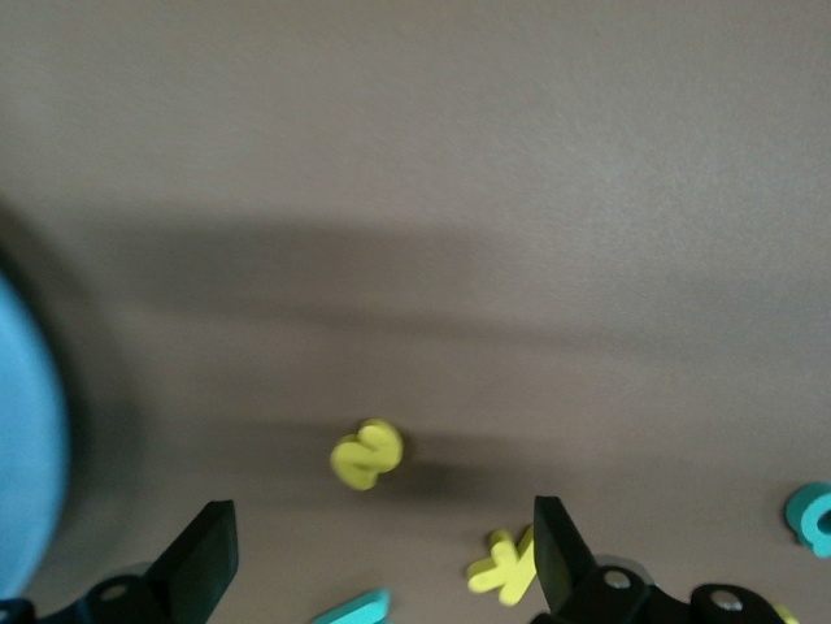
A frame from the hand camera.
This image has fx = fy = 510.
Input: What planar move lines the claw up with the blue plate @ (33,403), no forward motion? Use inches.
Output: Go 5.1 inches left and 1.2 inches up.
Input: Estimate how much forward motion is left before the fingertips come level with the blue plate. Use inches.
Output: 0.7 inches along the approach axis.
